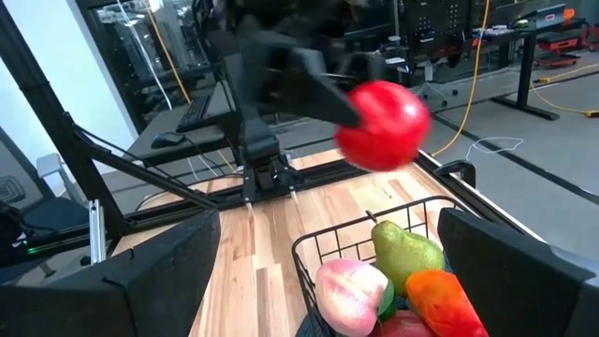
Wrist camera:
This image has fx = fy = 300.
Determine whether the pear at x=405, y=255 is positioned to the right of the gripper in the frame.
1. Yes
2. No
-> 1. Yes
Gripper-frame vertical error to the pear at x=405, y=255?
1. 0.16 m up
2. 0.16 m down
-> 2. 0.16 m down
What is the projected distance from the fingertips to the pear at x=405, y=255 along the approach direction?
1. 0.19 m
2. 0.07 m
3. 0.04 m
4. 0.12 m
-> 1. 0.19 m
